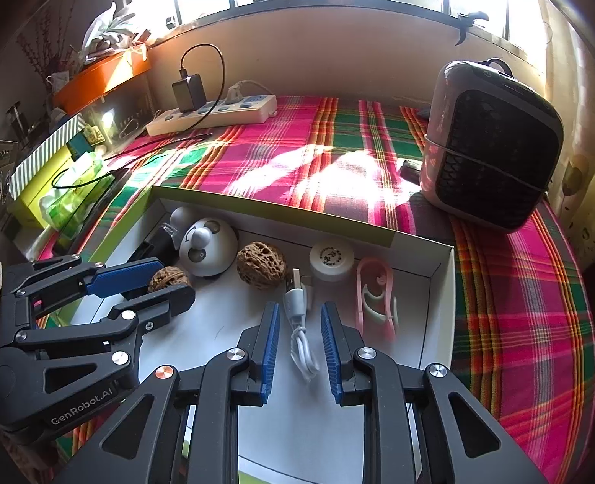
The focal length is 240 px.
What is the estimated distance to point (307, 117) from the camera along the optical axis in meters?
0.319

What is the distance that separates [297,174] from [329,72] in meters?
0.304

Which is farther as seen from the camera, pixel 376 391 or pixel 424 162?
pixel 424 162

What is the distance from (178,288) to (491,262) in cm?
22.8

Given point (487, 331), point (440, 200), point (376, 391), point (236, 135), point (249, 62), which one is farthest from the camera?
point (249, 62)

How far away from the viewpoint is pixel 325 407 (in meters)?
0.101

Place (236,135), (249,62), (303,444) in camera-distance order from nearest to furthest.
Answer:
1. (303,444)
2. (236,135)
3. (249,62)

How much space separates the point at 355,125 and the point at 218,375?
32.9 centimetres

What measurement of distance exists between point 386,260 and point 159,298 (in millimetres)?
136

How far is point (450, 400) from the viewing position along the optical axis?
0.166 ft

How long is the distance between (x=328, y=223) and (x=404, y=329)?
79mm

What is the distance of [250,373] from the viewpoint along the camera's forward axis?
71mm

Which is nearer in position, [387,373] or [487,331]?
[387,373]

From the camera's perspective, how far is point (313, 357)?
0.118m

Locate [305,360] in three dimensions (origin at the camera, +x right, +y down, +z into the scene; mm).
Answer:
(4, 59, 107)

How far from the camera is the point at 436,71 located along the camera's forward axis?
296mm

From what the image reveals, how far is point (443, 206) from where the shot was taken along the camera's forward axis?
0.171 metres

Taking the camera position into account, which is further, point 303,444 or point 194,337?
point 194,337

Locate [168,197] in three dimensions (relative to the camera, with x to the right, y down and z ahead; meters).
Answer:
(-0.114, -0.040, 0.183)

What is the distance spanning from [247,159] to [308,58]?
0.291 m

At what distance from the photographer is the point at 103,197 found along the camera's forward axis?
0.792 ft

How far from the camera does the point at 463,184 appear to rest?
144mm

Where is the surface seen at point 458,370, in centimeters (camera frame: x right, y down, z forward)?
(9.8, 7.6, 10.2)
